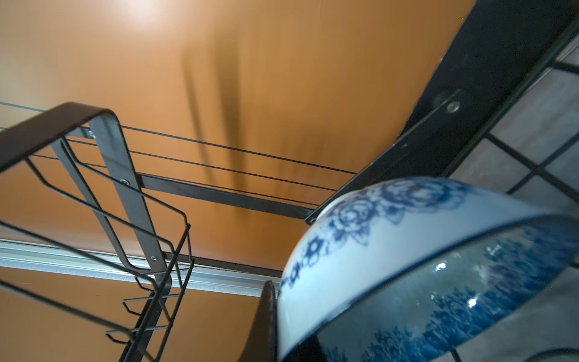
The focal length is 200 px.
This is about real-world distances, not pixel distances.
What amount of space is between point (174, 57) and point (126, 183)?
100mm

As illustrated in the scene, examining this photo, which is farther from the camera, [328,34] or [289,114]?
[289,114]

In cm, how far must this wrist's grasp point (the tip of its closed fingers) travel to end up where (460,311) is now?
10.4

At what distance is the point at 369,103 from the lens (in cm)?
17.9

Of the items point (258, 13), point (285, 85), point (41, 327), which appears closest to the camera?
point (258, 13)

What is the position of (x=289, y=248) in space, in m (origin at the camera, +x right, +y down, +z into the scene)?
(0.014, 0.138, 0.411)

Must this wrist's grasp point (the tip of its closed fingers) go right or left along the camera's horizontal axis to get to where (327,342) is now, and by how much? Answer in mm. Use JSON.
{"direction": "right", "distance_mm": 25}

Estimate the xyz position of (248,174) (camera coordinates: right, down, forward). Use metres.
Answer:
(-0.043, -0.001, 0.257)

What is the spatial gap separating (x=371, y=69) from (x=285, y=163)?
4.85 inches

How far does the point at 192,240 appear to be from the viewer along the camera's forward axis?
40.4 cm

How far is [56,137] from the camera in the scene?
0.289 feet

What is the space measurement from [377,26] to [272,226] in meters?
0.287

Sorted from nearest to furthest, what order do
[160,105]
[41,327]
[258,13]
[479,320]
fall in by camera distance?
[479,320], [258,13], [160,105], [41,327]

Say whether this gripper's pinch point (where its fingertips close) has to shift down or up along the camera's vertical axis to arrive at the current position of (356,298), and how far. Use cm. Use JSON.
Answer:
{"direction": "up", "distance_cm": 2.0}

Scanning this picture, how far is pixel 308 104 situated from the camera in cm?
18.5

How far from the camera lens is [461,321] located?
113mm

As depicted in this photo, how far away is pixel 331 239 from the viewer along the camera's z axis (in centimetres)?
6.8

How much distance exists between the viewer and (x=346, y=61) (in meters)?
0.157

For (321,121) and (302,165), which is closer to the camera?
(321,121)

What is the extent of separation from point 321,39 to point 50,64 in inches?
9.01

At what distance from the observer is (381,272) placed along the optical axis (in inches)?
2.07

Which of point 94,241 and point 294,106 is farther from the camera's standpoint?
point 94,241

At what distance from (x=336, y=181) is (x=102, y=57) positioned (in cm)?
25.5

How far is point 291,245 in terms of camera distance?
39.9 centimetres

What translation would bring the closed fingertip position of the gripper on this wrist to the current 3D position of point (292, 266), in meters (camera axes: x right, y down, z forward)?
(0.005, -0.018, -0.017)

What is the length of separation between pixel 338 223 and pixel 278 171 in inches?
7.20

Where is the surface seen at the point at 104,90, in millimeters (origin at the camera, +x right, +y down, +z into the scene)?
(-165, -74, 188)
